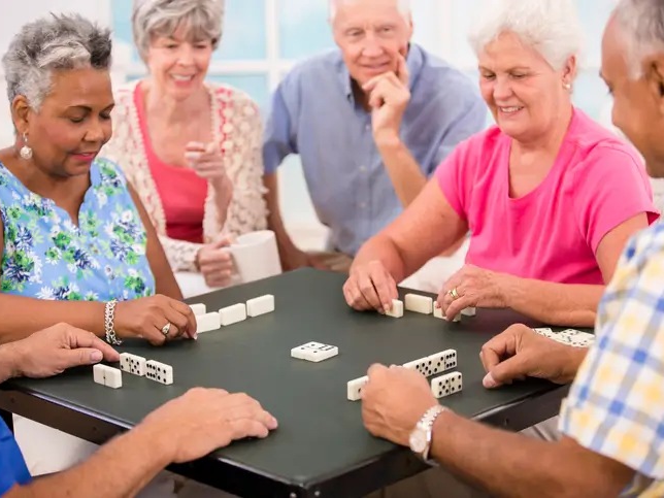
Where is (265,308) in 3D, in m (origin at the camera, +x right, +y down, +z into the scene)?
(-0.15, 0.13, 2.41)

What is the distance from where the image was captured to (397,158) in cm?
346

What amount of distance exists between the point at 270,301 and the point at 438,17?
8.74 ft

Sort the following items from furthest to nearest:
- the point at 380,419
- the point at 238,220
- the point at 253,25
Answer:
the point at 253,25 → the point at 238,220 → the point at 380,419

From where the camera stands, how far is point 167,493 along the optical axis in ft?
6.96

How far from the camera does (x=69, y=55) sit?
93.9 inches

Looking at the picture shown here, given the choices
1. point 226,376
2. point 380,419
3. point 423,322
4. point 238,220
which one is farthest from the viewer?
point 238,220

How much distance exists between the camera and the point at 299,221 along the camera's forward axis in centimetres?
535

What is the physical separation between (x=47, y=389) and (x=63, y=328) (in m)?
0.15

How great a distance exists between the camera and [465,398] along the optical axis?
184 cm

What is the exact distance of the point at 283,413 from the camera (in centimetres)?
176

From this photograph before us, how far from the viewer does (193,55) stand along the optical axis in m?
3.52

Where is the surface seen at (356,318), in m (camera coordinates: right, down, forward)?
(0.05, 0.15, 2.37)

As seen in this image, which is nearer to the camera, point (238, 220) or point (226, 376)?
point (226, 376)

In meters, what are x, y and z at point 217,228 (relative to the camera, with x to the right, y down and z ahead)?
(-0.38, -0.07, 3.63)

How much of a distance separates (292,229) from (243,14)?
1.06m

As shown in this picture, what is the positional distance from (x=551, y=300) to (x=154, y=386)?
88 cm

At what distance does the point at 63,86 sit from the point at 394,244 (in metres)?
0.94

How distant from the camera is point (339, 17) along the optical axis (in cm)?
356

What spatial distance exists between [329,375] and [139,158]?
1.83 m

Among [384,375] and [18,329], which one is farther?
[18,329]

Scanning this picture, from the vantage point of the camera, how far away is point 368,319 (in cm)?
236

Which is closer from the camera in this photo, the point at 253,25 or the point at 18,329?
the point at 18,329
